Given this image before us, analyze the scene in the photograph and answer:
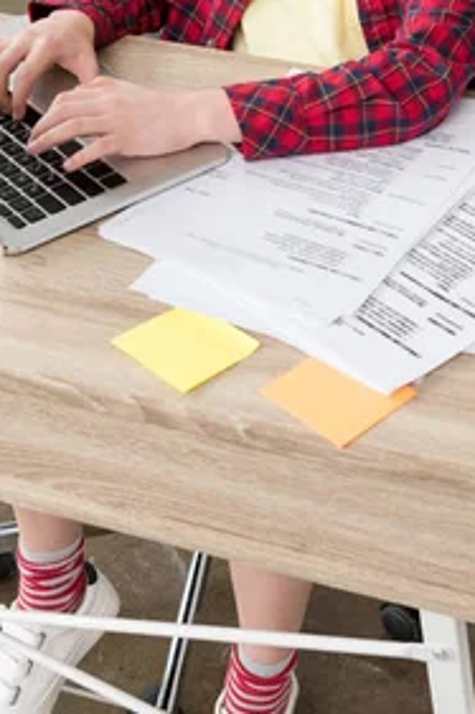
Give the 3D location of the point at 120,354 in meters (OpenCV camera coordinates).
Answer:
(-0.09, 0.00, 1.04)

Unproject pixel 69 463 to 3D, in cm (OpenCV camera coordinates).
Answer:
(-11, 7, 97)

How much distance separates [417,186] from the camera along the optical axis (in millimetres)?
1211

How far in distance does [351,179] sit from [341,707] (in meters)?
0.77

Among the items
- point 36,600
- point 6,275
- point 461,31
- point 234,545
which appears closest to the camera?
point 234,545

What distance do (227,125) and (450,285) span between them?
0.27 meters

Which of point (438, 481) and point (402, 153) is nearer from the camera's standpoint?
point (438, 481)

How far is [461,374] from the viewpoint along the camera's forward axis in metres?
1.03

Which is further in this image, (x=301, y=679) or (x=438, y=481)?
(x=301, y=679)

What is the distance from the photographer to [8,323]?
1.07 metres

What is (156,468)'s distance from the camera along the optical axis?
3.17ft

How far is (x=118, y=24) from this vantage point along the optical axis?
148 centimetres

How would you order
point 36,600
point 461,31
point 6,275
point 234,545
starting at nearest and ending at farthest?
point 234,545 < point 6,275 < point 461,31 < point 36,600

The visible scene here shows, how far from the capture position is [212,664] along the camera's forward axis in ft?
5.86

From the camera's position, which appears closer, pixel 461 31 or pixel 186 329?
pixel 186 329

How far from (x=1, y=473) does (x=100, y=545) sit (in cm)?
98

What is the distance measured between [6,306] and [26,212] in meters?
0.12

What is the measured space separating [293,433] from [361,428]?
5 cm

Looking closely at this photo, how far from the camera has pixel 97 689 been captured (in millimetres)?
1274

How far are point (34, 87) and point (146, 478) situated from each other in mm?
544

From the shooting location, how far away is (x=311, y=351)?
1038 millimetres

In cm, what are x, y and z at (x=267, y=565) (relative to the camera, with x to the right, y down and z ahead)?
(2, 13, 91)

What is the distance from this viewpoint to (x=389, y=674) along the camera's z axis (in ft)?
5.86
